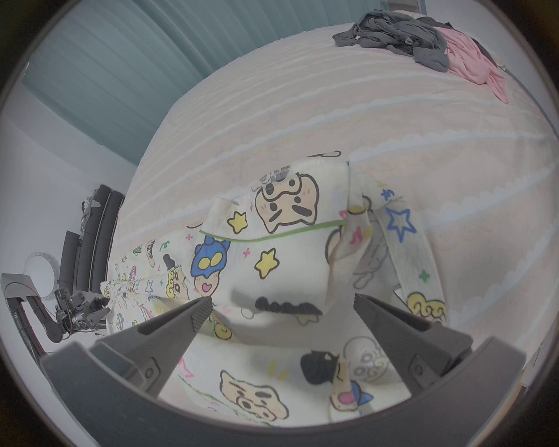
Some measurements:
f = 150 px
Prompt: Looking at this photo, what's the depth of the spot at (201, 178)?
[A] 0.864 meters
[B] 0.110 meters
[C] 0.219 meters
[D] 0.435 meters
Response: [C]

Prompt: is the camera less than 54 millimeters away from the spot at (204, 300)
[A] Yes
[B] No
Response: [B]

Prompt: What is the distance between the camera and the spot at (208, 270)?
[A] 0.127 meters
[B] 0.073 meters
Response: [A]

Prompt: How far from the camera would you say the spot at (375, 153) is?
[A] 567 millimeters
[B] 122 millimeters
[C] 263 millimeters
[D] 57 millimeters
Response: [B]

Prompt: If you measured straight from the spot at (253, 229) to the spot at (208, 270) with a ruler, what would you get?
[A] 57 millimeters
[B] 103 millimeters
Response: [A]

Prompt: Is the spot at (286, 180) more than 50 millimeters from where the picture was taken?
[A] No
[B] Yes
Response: [B]

